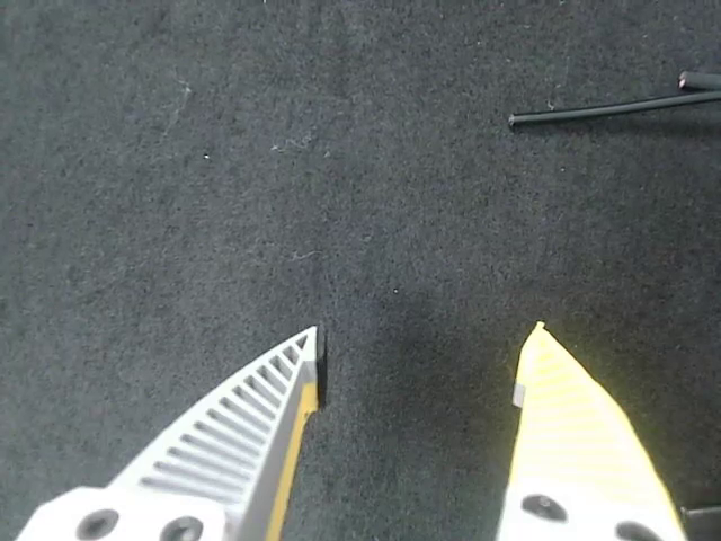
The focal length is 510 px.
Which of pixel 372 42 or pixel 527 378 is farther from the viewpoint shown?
pixel 372 42

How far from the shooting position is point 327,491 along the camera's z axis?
0.508ft

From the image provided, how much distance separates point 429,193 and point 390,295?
0.114ft

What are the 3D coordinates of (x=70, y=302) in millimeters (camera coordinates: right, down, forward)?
(-90, 12, 167)

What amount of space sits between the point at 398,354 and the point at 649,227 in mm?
85

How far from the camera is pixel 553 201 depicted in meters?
0.159

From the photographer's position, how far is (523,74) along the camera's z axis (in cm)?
16.3

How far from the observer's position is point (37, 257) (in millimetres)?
170

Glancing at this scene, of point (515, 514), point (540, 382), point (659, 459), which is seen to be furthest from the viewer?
point (659, 459)

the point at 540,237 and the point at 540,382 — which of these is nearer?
the point at 540,382

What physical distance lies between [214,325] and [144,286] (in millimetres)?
26

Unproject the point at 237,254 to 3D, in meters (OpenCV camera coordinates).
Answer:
(-0.036, -0.004, 0.165)

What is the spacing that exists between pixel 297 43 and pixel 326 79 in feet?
0.052

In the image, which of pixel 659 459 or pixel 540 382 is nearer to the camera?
pixel 540 382

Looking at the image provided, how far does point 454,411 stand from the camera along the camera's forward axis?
0.506 feet

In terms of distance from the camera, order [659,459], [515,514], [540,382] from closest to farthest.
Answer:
[515,514] → [540,382] → [659,459]

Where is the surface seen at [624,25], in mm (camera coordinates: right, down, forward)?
(87, -76, 162)

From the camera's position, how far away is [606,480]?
0.080 metres

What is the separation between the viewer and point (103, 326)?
16.5 cm

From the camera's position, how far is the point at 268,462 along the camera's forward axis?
89mm

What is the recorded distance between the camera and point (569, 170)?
15.9 centimetres

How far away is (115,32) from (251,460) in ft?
0.514

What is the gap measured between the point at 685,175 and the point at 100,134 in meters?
0.187
